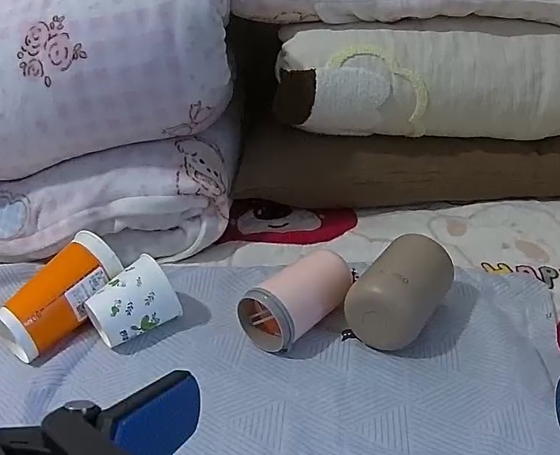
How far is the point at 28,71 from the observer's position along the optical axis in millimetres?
556

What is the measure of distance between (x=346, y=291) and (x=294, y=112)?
0.901 feet

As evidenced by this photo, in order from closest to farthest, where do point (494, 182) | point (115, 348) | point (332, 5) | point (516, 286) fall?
point (115, 348), point (516, 286), point (332, 5), point (494, 182)

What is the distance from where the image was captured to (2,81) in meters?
0.559

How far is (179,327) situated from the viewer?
1.805 feet

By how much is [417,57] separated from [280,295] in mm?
372

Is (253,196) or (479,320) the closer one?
(479,320)

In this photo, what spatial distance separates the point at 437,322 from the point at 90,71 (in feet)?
1.478

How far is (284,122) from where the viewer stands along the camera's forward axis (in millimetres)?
729

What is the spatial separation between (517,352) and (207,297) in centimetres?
32.6

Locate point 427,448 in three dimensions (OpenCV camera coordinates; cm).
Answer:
(11.1, 17.5, 40.0)

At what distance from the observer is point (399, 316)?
1.532 feet

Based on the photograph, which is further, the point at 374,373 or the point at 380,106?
the point at 380,106

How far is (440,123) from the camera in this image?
707 millimetres

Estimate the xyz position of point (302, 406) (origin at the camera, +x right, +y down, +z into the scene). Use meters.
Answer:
(0.016, 0.150, 0.449)

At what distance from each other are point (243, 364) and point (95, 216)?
0.872 ft

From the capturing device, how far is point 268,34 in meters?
0.751

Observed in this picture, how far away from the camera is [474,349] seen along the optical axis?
49.1 centimetres

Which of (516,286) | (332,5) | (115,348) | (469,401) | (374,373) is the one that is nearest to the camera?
(469,401)

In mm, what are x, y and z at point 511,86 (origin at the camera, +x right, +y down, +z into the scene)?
(302, -191, 673)

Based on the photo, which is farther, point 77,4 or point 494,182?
point 494,182

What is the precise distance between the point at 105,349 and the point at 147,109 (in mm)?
264

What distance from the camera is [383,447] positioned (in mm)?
406
